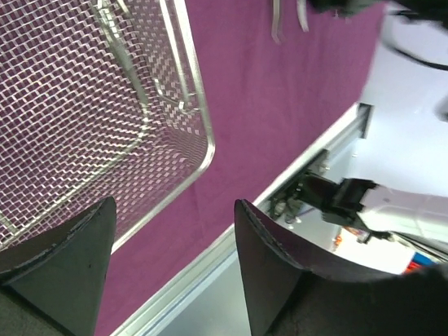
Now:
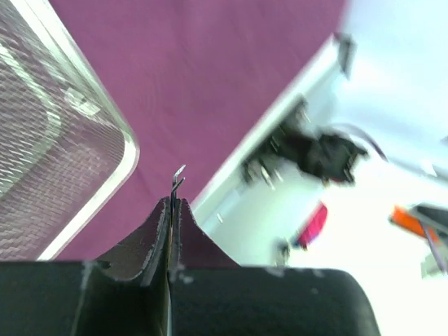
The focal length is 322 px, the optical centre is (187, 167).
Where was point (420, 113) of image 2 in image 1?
[433, 180]
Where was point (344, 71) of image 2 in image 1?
[363, 135]
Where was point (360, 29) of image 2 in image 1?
[379, 102]
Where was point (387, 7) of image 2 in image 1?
[404, 84]
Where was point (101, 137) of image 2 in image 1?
[186, 143]
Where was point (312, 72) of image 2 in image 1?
[337, 130]
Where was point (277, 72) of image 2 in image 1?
[309, 124]
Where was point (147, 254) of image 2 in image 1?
on the gripper
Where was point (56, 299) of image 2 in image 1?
on the gripper
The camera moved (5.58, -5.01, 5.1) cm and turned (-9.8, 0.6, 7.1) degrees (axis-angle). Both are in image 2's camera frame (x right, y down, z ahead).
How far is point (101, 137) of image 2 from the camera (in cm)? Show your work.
In image 1: (186, 143)
Lens distortion: small
Corrected for the turn = (186, 143) rotated by (9.8, -0.6, -7.1) degrees = (176, 87)
Disparity in x = 176 - 101 = 75 px
Pixels from centre = 176 - 187 = -11 px
Depth = (focal length * move right - pixels from centre * move ahead) / disparity = (322 * 5.58 - (-11) * 5.1) / 75 = (1796.76 - (-56.1)) / 75 = 1852.86 / 75 = 24.7 cm
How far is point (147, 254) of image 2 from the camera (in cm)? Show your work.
In image 1: it moves with the camera, so can't triangulate
Estimated depth: about 8.2 cm
